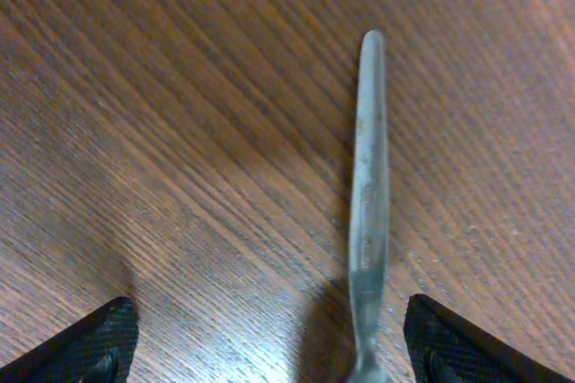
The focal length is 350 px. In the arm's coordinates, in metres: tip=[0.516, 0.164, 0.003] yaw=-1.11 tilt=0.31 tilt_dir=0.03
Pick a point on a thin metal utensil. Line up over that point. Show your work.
Thin metal utensil: at (368, 235)
Where the gripper would land: (266, 299)
Offset right in the picture ≈ 0.031 m
Offset up in the picture ≈ 0.019 m
Picture right, in the arm's axes = (cos(yaw), sin(yaw)) = (cos(-1.11), sin(-1.11)) = (0.445, -0.896)
Picture up, in the arm's axes = (-sin(yaw), cos(yaw)) = (0.896, 0.445)
Move = offset right * picture right + offset up * picture up = 0.031 * (0.445, -0.896) + 0.019 * (0.896, 0.445) = (0.031, -0.019) m
New position = tip + move = (0.516, 0.164) + (0.031, -0.019) = (0.547, 0.145) m
Distance to move = sqrt(0.031^2 + (-0.019)^2) = 0.036 m
Lined up before the move (within 0.02 m)? 0.036 >= 0.02, so no
